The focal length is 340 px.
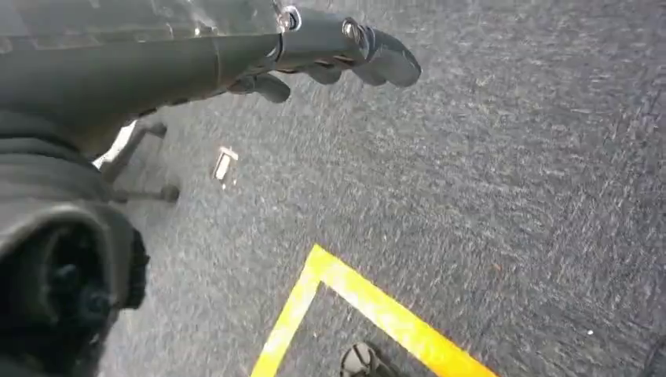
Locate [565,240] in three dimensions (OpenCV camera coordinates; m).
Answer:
(0.344, 0.078, 0.505)

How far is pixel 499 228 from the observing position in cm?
56.5

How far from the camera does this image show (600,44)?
537 mm

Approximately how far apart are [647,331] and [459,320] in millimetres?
242

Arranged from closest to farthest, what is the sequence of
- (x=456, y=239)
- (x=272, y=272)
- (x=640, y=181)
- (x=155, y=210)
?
(x=640, y=181) → (x=456, y=239) → (x=272, y=272) → (x=155, y=210)

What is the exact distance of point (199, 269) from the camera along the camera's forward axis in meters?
1.096

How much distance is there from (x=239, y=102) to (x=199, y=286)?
0.628 m

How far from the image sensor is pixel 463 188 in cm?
61.9

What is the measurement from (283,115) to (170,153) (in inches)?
27.04

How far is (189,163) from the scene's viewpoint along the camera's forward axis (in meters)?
1.294

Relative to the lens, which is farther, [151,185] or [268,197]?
[151,185]

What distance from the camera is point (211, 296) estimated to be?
3.346 ft

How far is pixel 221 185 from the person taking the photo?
1.130m

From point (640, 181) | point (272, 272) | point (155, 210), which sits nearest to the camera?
point (640, 181)

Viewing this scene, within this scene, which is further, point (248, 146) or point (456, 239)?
point (248, 146)

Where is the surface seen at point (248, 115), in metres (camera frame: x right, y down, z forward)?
(-0.299, -0.246, 1.118)

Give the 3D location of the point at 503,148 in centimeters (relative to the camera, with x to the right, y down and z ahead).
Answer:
(29.0, -7.3, 59.1)

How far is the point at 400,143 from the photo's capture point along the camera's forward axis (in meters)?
0.727

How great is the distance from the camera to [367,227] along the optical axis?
0.733 meters

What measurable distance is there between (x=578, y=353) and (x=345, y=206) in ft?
1.603

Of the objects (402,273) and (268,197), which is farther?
(268,197)

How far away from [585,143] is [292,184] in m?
0.648

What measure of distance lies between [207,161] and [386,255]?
0.814 meters
